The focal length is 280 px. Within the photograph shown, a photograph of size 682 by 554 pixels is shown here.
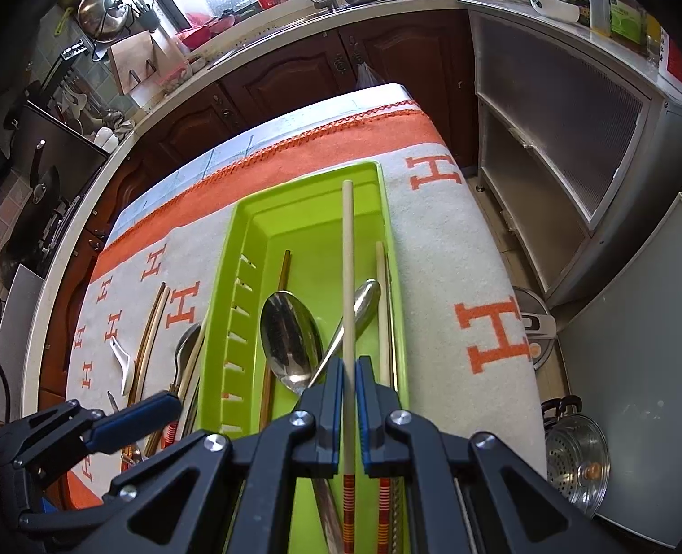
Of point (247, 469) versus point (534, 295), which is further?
point (534, 295)

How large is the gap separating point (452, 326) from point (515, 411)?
0.216 ft

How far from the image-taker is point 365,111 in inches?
12.18

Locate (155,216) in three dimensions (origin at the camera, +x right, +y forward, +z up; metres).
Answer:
(-0.309, 0.373, 0.104)

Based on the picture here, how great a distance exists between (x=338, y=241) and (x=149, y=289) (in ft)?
0.823

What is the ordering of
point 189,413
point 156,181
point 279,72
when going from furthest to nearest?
point 156,181 > point 279,72 > point 189,413

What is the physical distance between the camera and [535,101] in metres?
0.389

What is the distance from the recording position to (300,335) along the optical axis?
159 millimetres

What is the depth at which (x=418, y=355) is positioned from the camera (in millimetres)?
153

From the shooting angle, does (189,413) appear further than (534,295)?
No

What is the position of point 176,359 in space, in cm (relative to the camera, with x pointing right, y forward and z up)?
(-14.8, 20.6, -7.2)

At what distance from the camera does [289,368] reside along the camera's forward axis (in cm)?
15.6

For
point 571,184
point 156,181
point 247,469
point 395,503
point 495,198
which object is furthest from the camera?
point 495,198

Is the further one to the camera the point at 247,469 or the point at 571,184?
the point at 571,184

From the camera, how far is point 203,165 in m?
0.402

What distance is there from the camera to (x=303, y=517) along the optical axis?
0.396 feet

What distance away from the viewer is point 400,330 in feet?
0.383

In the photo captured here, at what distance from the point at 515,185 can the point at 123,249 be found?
975mm

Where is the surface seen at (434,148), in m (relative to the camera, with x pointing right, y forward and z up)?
(0.089, 0.234, 0.126)

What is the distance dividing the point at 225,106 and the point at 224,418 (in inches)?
33.62

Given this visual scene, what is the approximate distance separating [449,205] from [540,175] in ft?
1.750

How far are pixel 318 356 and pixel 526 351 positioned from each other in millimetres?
129

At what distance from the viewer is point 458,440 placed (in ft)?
0.219
